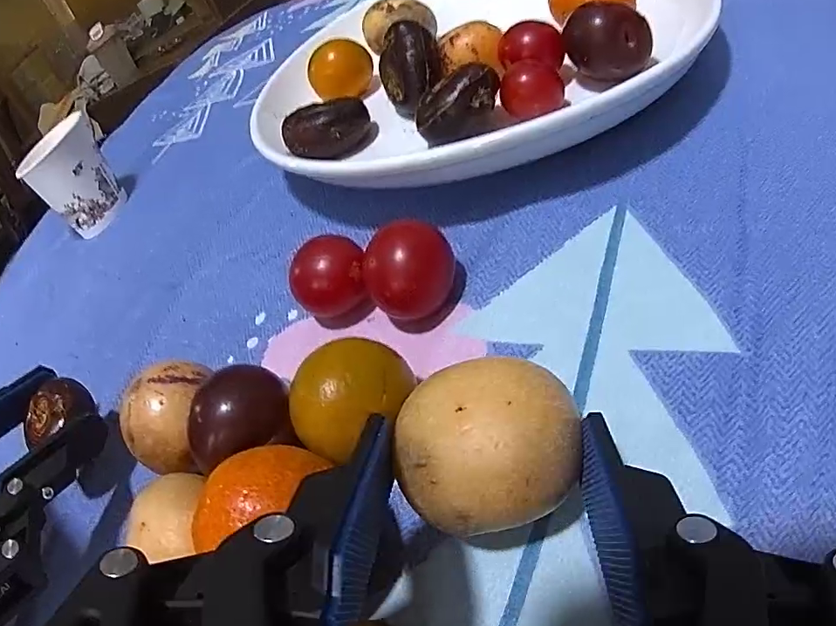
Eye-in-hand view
**Question:** If this image were mirrored left-to-right, would the paper cup then be to the right or left of the smooth round tan fruit at pixel 486,451?
**Answer:** right

**Question:** If the arm slides the paper cup to the right in the image, does that move it away from or toward the round red tomato at pixel 408,261?
**Answer:** toward

